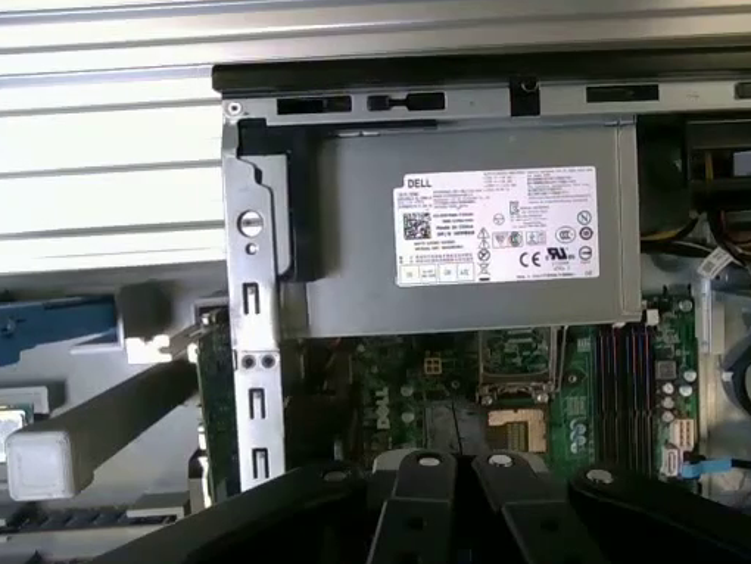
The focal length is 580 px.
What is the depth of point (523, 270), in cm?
22.4
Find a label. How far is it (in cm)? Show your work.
Pixel: (510, 224)
Opposite edges: (396, 231), (597, 221)
Size in pixels = √((597 - 396)² + (231 - 221)²) = 201 px
True size ≈ 7.7 cm
Depth = focal length · true size / size in pixels = 580 · 7.7 / 201 = 22.2 cm
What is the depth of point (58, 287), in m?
0.375
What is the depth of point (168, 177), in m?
0.374
